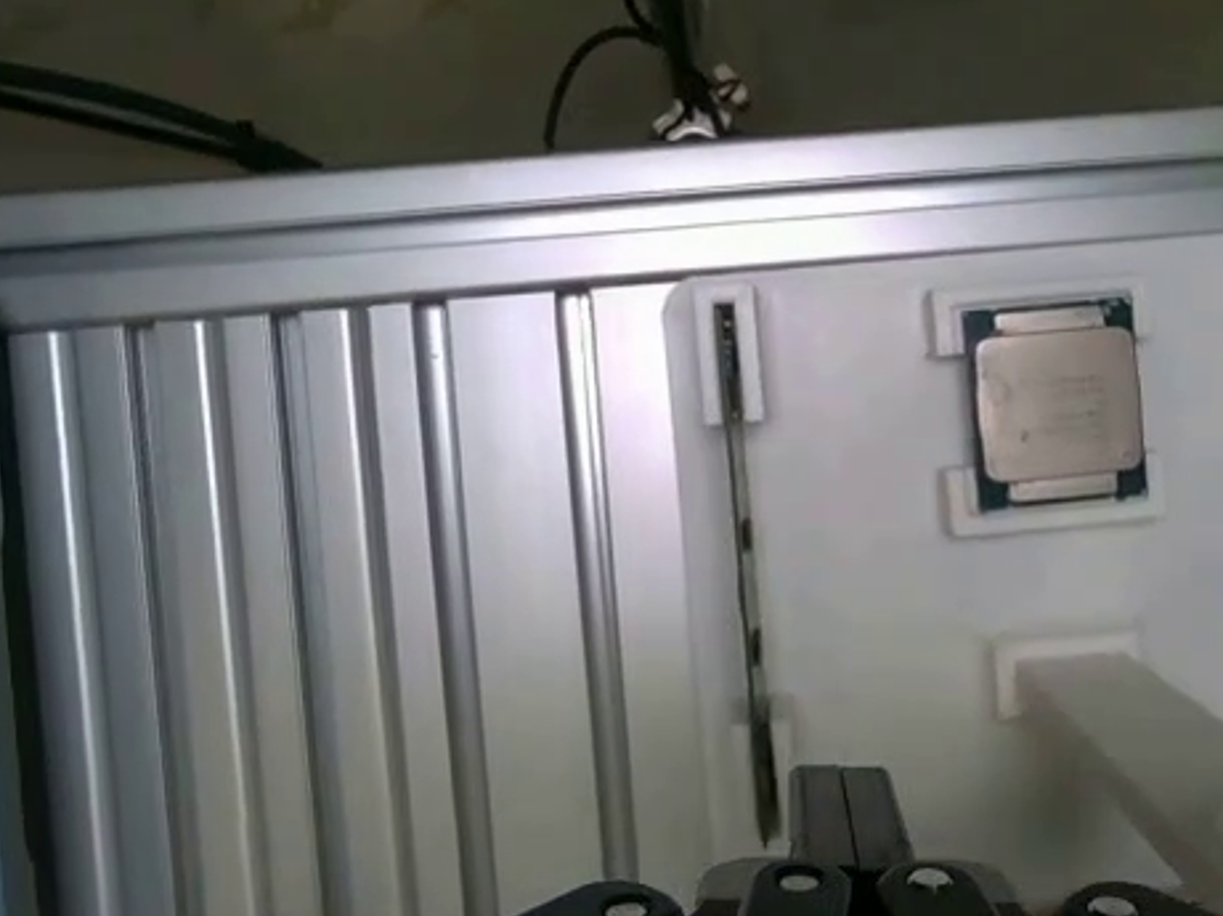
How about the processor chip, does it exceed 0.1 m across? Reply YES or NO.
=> NO.
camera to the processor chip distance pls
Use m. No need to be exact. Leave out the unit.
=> 0.27
